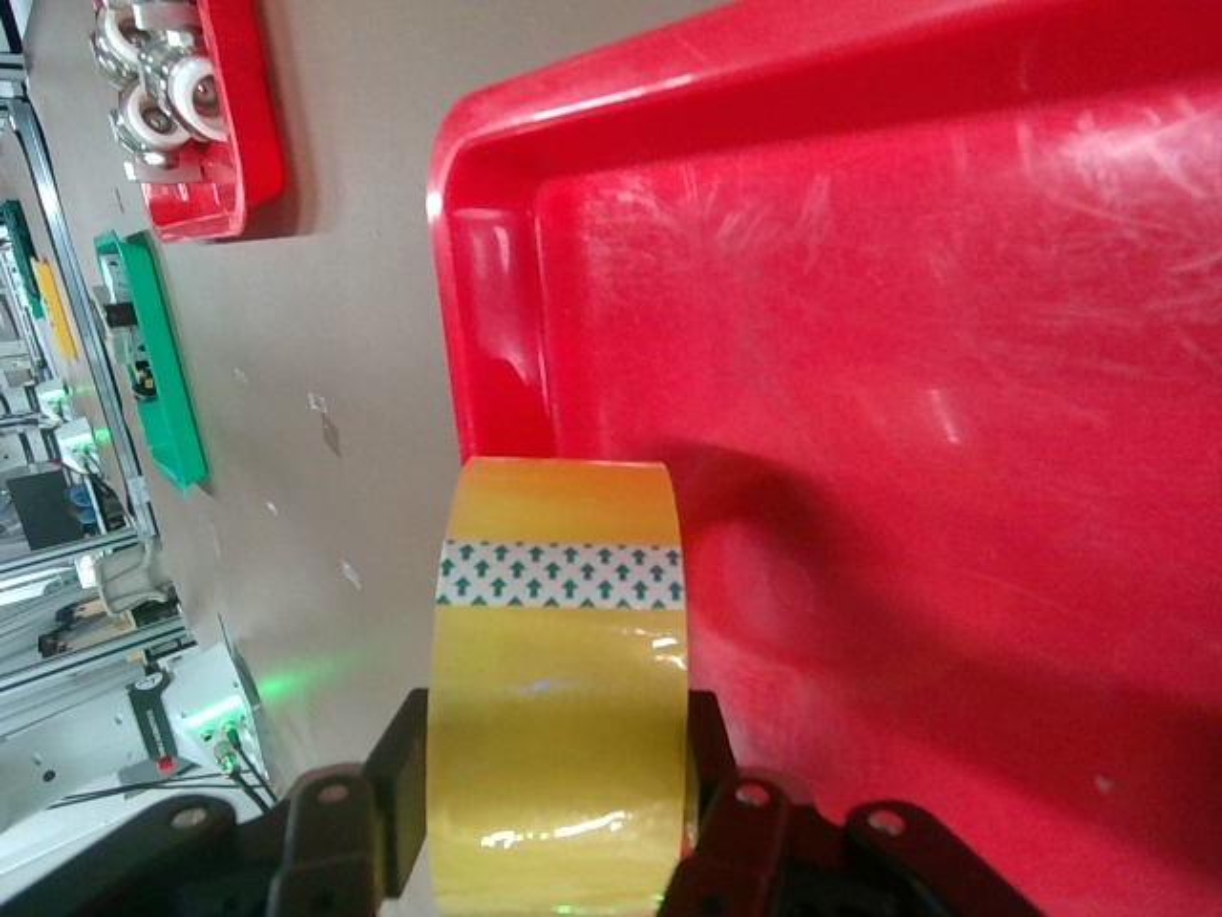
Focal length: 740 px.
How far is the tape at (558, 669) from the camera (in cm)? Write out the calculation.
Physical size ≈ 4.6 cm
Edges: (430, 687), (688, 687)
Size in the image = 688 - 430 = 258 px
Distance = focal length × physical size / size in the image = 740 × 4.6 / 258 = 13.2 cm
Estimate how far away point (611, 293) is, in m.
0.233
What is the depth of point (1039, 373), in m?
0.140
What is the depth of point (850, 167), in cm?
16.0
